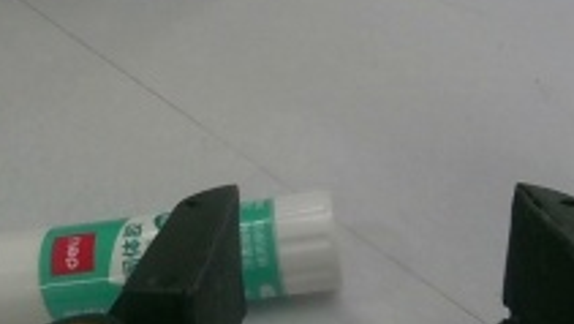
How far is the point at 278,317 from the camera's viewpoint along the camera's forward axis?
5.95 inches

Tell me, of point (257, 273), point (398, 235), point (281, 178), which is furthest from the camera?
point (281, 178)

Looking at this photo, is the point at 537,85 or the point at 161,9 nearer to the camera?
the point at 537,85

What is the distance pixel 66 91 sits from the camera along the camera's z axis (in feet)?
0.744

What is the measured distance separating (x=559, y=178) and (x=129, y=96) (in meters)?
0.148

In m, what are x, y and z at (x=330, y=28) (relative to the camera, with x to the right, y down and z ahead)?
(0.017, -0.051, 0.232)

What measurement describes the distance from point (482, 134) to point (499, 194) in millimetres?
25

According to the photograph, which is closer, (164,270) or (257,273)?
(164,270)

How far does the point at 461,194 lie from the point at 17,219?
135mm

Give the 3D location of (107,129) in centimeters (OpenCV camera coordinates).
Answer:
(-6.1, -1.1, 20.9)

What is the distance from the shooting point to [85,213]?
0.604ft

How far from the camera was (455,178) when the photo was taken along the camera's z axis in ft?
0.572

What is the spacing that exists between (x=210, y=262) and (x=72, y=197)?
12.4 cm

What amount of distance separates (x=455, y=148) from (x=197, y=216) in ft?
0.372

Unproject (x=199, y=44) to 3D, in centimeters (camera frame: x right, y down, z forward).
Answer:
(-3.3, -4.5, 23.5)

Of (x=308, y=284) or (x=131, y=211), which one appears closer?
(x=308, y=284)

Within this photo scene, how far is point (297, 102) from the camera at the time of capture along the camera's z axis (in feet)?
0.674

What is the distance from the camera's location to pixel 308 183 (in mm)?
180

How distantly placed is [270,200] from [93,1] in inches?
6.48

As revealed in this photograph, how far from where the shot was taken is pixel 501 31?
8.59 inches

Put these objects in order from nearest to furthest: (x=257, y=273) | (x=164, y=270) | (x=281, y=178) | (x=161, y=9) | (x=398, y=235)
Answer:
(x=164, y=270), (x=257, y=273), (x=398, y=235), (x=281, y=178), (x=161, y=9)

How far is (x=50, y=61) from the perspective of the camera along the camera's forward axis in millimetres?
241

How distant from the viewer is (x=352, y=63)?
8.50 inches
